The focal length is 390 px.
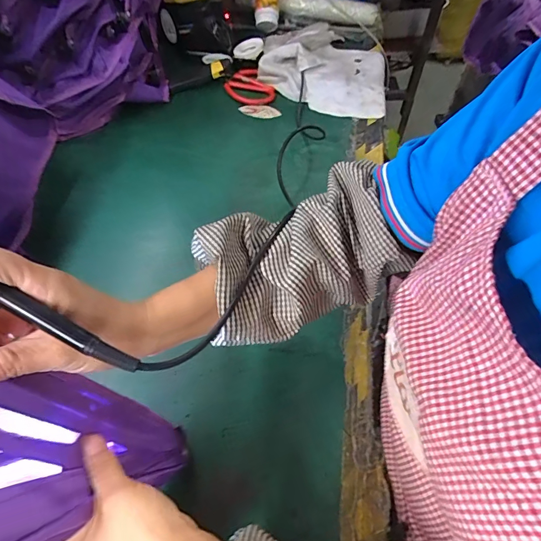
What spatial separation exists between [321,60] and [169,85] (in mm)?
297

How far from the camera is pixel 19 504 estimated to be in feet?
0.744

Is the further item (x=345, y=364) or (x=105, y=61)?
(x=105, y=61)

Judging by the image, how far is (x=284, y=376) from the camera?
42.7cm

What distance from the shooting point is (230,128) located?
0.688 m

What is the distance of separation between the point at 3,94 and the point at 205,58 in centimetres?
38.7

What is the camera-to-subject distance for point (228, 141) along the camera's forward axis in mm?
671

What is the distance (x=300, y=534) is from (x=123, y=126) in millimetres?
628

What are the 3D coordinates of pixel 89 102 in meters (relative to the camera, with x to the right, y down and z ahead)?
(-0.297, -0.276, 0.641)

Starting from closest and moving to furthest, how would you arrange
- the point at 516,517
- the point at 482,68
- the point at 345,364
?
the point at 516,517 → the point at 345,364 → the point at 482,68

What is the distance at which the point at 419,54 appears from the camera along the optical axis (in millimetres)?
1245

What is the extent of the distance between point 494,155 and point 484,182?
0.051 ft

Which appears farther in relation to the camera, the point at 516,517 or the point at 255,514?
the point at 255,514

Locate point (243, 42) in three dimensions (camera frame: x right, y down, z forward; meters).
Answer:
(-0.056, -0.466, 0.796)

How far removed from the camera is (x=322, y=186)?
0.605 m

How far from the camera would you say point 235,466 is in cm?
37.9

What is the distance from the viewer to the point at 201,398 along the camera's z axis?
41.5 cm

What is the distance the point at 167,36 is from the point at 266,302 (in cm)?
75.5

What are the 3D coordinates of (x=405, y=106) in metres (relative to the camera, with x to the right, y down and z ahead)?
(0.464, -0.563, 1.337)

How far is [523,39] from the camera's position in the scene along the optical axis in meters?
0.988

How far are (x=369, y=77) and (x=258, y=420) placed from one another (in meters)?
0.685

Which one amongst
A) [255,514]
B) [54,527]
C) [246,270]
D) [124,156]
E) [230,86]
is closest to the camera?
[54,527]

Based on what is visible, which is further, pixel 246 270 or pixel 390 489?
pixel 390 489
